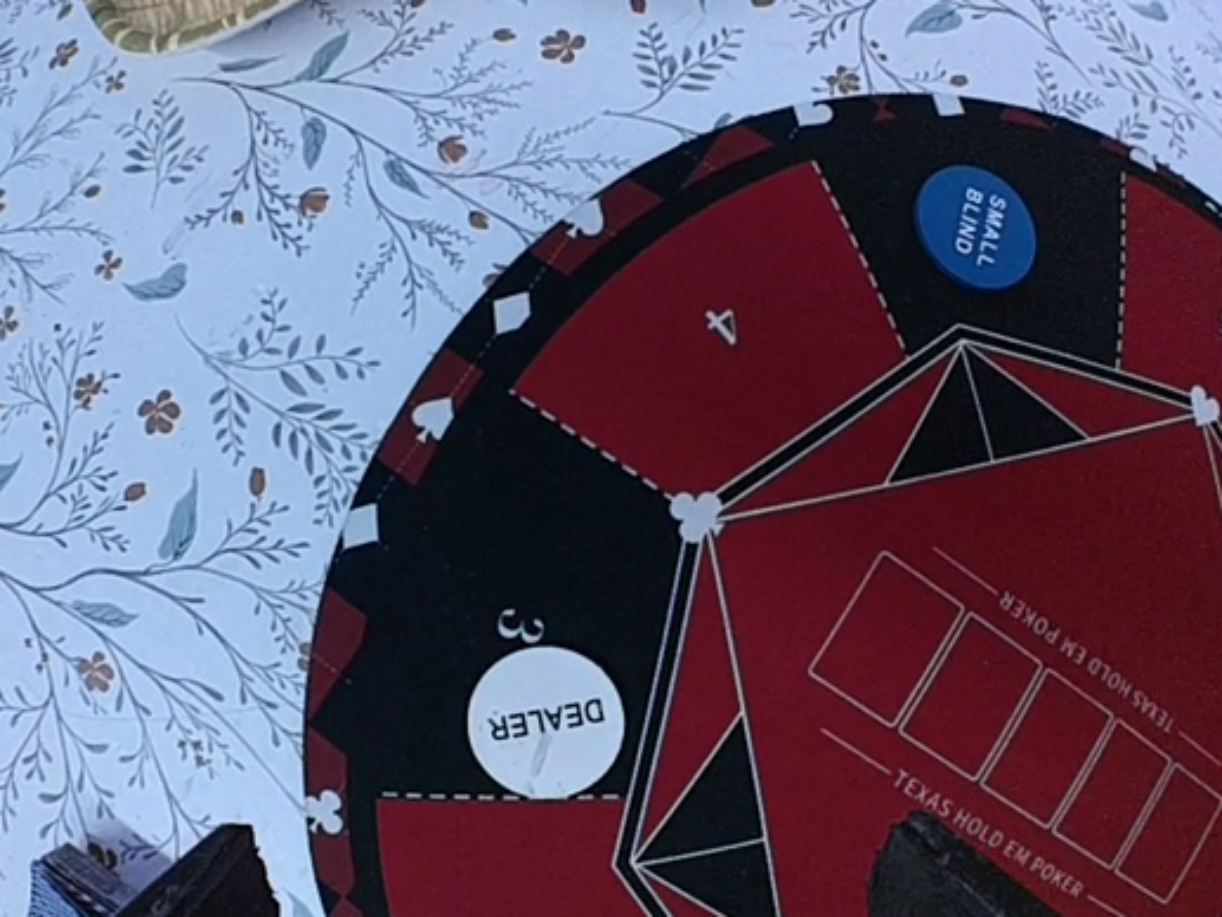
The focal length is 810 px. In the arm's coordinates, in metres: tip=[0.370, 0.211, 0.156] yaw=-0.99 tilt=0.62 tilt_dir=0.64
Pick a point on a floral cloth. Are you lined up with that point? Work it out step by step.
Floral cloth: at (128, 320)
Spot straight below the gripper: (591, 718)
Offset right in the image ≈ -0.166 m
Offset up in the image ≈ 0.137 m
Image right, in the arm's axes = (cos(yaw), sin(yaw)) = (cos(-0.99), sin(-0.99)) = (0.549, -0.836)
Image up, in the arm's axes = (-sin(yaw), cos(yaw)) = (0.836, 0.549)
Move = offset right × image right + offset up × image up = -0.166 × (0.549, -0.836) + 0.137 × (0.836, 0.549) = (0.023, 0.214) m
New position = tip + move = (0.370, 0.211) + (0.023, 0.214) = (0.393, 0.425) m
Distance to move = √(0.023² + 0.214²) = 0.215 m
Lined up (within 0.02 m)? 0.215 ≥ 0.02, so no
